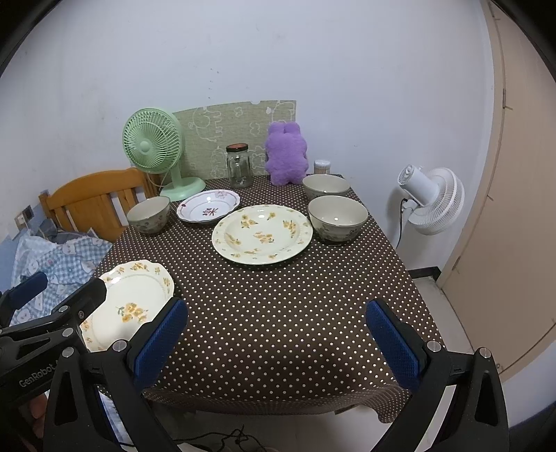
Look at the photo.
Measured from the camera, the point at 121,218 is 0.855 m away.
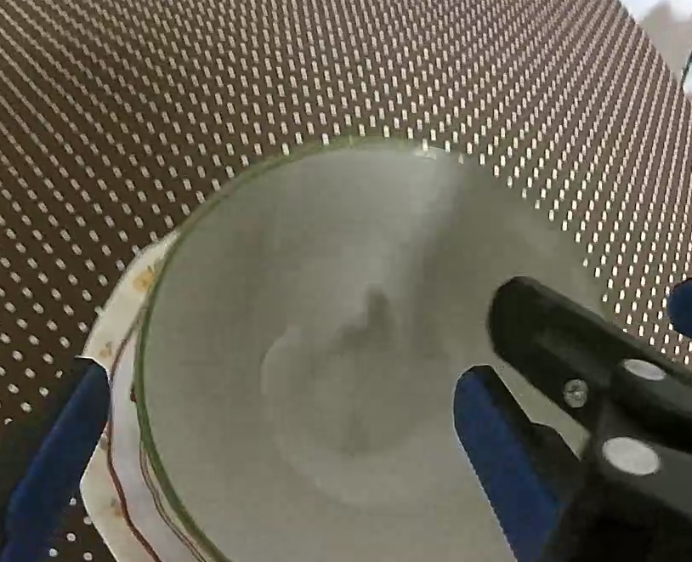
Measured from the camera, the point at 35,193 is 0.255 m away.
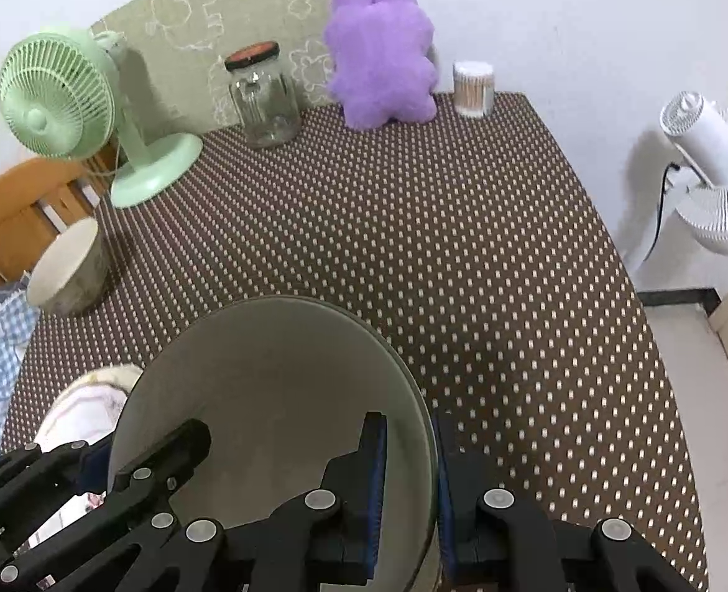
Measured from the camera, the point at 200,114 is 0.564 m away.
